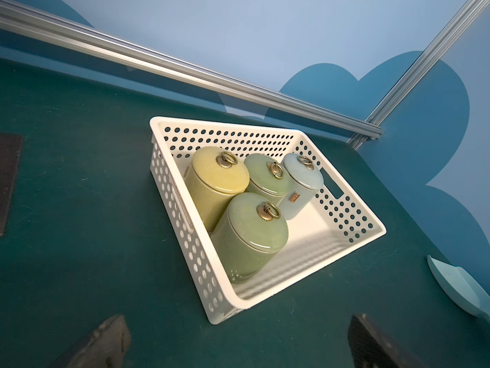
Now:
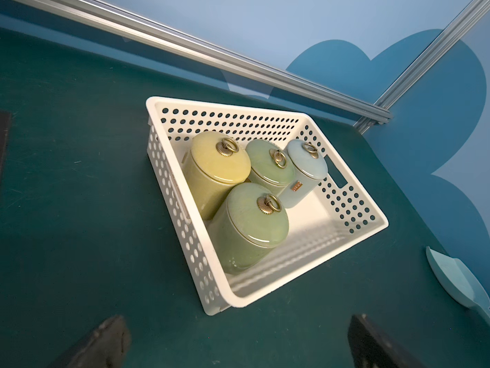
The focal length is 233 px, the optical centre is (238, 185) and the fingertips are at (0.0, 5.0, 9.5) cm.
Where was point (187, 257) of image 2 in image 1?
[190, 267]
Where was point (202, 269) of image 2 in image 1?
[205, 277]
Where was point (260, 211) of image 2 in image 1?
[260, 218]
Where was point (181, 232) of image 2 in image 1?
[184, 242]
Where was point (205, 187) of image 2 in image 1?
[207, 198]
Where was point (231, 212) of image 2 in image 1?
[232, 220]
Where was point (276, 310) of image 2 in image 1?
[280, 319]
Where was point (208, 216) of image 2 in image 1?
[209, 227]
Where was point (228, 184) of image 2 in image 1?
[229, 194]
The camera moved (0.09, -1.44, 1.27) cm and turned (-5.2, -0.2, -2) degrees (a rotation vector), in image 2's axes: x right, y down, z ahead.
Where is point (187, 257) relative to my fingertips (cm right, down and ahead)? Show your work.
In image 1: (190, 267)
Lens distortion: small
Corrected for the turn = (190, 267) rotated by (5.2, 0.2, 2) degrees = (190, 242)
Parallax in y = 242 − 257 = -15 px
Pixels from centre = 242 − 185 = 57 px
Depth = (focal length × move down − pixels from centre × move ahead) ÷ parallax = (233 × (-1.44) − 57 × 1.27) ÷ (-15) = (-335.52 − 72.39) ÷ (-15) = -407.91 ÷ (-15) = 27.2 cm
Right of the camera ≈ -6.0 cm
Down from the camera ≈ 7.8 cm
Offset = (right, down, depth) − fingertips = (-6.0, 7.8, 27.2) − (0.0, 5.0, 9.5) = (-6.0, 2.8, 17.7) cm
Between the fingers? no
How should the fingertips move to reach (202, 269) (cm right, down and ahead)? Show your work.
In image 1: (205, 277)
Lens distortion: small
Corrected for the turn = (205, 277) rotated by (5.2, 0.2, 2) degrees = (204, 252)
Parallax in y = 252 − 269 = -17 px
Pixels from centre = 252 − 185 = 67 px
Depth = (focal length × move down − pixels from centre × move ahead) ÷ parallax = (233 × (-1.44) − 67 × 1.27) ÷ (-17) = (-335.52 − 85.09) ÷ (-17) = -420.61 ÷ (-17) = 24.7 cm
Right of the camera ≈ -3.9 cm
Down from the camera ≈ 8.3 cm
Offset = (right, down, depth) − fingertips = (-3.9, 8.3, 24.7) − (0.0, 5.0, 9.5) = (-3.9, 3.3, 15.2) cm
Between the fingers? no
